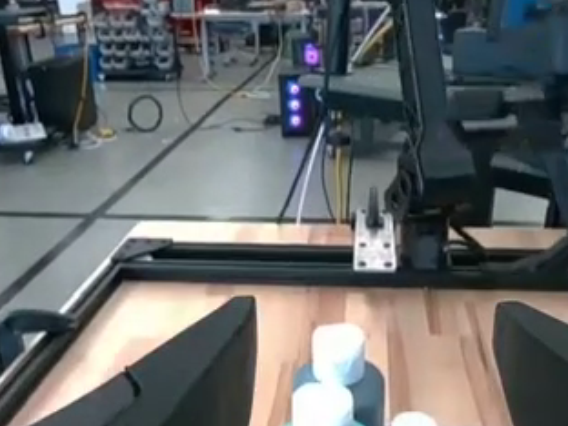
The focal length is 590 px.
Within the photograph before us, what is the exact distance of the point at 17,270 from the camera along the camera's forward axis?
2.595 meters

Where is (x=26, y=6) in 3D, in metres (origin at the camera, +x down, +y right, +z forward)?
(-1.335, -1.657, 3.925)

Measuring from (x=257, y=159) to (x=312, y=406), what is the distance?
365.1cm

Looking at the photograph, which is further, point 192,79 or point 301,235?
point 192,79

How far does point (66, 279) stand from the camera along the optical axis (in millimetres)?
2495

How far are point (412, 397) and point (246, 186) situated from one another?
2.946 meters

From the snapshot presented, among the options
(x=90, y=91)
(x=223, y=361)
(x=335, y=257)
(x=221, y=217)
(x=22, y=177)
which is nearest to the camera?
(x=223, y=361)

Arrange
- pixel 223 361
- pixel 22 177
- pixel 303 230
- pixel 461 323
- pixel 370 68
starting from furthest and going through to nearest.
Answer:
pixel 22 177 > pixel 370 68 > pixel 303 230 > pixel 461 323 > pixel 223 361

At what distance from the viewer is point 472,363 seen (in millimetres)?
545

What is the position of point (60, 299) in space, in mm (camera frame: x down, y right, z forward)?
(338, -865, 2354)

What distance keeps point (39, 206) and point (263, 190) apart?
1205 mm

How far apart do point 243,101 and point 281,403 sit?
5028mm

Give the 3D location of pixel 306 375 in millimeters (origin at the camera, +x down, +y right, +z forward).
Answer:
(86, 12, 312)

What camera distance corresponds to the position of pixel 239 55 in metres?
6.114

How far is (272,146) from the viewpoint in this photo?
162.38 inches

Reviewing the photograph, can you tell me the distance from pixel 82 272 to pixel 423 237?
215.2cm

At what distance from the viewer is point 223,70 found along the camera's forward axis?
615.3 centimetres

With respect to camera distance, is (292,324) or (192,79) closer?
(292,324)

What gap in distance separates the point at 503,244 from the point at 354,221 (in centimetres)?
20.4

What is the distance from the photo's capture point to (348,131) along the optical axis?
1.323 metres

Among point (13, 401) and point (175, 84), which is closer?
point (13, 401)

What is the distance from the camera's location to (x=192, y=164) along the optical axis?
3824mm

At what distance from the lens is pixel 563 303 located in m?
0.632
